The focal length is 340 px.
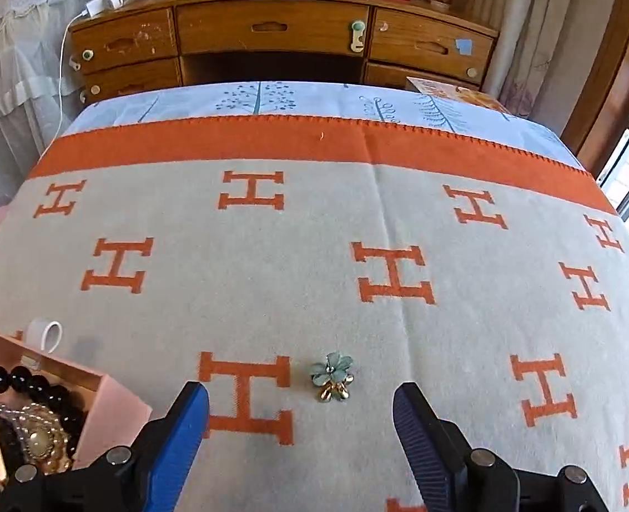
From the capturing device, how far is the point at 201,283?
188mm

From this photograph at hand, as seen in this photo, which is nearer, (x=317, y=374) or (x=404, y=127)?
(x=317, y=374)

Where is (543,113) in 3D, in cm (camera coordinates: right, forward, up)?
(63.0, 73.4, 41.7)

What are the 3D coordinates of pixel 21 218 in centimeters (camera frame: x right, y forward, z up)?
(-25.6, 21.9, 4.5)

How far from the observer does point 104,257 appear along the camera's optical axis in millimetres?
197

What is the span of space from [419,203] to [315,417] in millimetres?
171

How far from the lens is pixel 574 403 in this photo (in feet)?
0.50

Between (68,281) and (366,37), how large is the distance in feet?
2.81

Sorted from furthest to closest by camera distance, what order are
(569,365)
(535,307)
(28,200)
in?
1. (28,200)
2. (535,307)
3. (569,365)

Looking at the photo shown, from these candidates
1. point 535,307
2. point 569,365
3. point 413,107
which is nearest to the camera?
point 569,365

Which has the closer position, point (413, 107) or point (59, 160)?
point (59, 160)

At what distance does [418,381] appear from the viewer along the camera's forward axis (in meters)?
0.16

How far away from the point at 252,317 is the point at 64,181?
0.771 feet

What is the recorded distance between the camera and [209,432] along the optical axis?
0.14m

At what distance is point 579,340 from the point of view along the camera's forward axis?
0.18m

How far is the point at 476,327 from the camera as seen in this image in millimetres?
183

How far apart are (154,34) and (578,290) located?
102.0 centimetres

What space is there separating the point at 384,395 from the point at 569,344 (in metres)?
0.14

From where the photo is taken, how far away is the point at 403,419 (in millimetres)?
102

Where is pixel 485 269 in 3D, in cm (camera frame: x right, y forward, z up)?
(11.6, 21.1, -0.6)

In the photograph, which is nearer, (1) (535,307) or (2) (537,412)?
(2) (537,412)

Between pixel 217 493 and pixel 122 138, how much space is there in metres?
0.32

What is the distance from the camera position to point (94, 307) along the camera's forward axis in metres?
0.17
